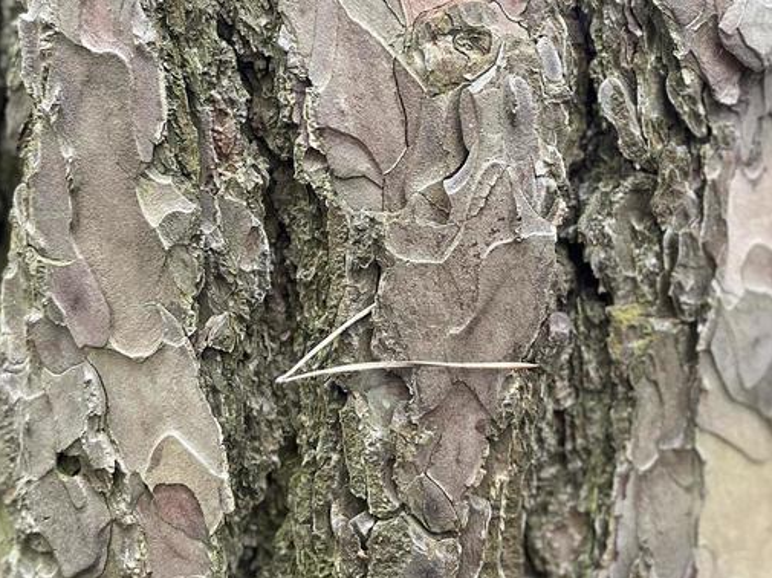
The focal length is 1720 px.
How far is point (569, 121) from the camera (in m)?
0.369
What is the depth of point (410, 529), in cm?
35.6
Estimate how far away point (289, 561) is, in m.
0.368
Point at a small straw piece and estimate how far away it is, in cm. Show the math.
Location: (378, 366)
Endpoints: (289, 366), (537, 366)
Size in the image = 537 - 289 = 248 px
True size ≈ 5.2 cm
Depth = focal length × true size / size in the image = 1720 × 5.2 / 248 = 36.1 cm
